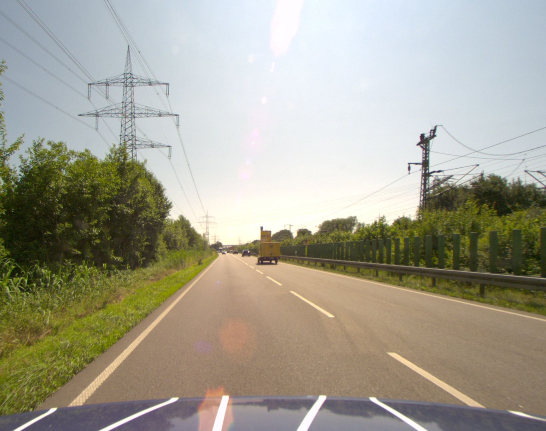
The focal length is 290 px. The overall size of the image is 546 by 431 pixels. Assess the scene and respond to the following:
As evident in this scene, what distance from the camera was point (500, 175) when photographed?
5229 cm

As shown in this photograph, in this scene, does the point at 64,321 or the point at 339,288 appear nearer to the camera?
the point at 64,321

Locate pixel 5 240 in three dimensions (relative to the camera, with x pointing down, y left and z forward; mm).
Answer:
(833, 9618, 8866)

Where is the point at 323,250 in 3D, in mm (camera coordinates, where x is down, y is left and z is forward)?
(2899, -3818, 23597)

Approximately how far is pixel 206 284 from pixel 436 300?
30.4ft

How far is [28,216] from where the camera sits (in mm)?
9034

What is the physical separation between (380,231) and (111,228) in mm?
18442

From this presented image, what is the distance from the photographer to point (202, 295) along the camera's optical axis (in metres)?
10.2

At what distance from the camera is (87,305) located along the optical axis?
8.13 meters

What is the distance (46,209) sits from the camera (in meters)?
9.53

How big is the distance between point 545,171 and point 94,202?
113 ft

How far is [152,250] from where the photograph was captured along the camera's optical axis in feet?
74.8

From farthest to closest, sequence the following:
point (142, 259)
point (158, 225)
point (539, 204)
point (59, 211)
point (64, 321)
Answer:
1. point (539, 204)
2. point (158, 225)
3. point (142, 259)
4. point (59, 211)
5. point (64, 321)

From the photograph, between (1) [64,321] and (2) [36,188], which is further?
(2) [36,188]

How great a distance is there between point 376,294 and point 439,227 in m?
8.80

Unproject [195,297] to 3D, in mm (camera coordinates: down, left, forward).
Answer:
(2930, 2796, 9666)

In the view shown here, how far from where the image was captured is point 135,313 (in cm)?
678

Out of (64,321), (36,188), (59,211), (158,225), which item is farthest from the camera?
(158,225)

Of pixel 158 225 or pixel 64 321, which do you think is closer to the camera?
pixel 64 321

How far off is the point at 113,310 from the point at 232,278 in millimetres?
9274

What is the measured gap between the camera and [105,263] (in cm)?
1386

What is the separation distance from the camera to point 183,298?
9531 millimetres

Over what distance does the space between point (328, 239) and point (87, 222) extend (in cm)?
2463
